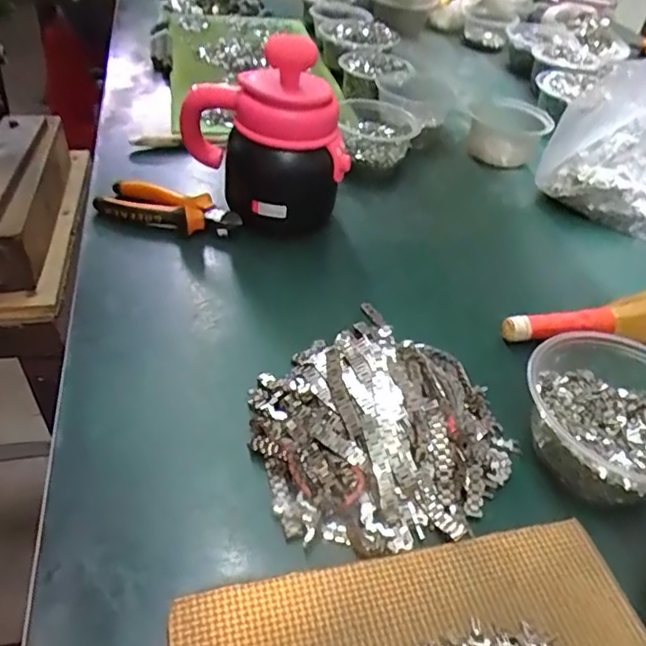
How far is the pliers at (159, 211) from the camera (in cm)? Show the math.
Edges: (94, 198), (241, 224)
Physical size across the line of sight ≈ 15.6 cm
Size in pixels = √((241 - 94)² + (224 - 198)²) = 149 px
Focal length ≈ 580 px
Distance from the camera = focal length × physical size / size in pixels = 580 × 15.6 / 149 = 60.7 cm
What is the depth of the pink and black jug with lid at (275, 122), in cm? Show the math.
Edges: (238, 75), (328, 220)
Physical size across the line of sight ≈ 17.5 cm
Size in pixels = √((328 - 238)² + (220 - 75)²) = 171 px
Distance from the camera = focal length × physical size / size in pixels = 580 × 17.5 / 171 = 59.4 cm
